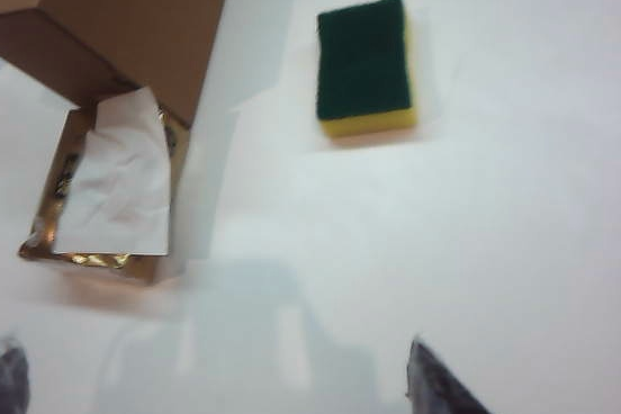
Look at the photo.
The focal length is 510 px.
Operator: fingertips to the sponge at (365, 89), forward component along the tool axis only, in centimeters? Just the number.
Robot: 28.2
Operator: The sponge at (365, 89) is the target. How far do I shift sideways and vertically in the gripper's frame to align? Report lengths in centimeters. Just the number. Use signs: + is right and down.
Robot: 7.5, 7.7
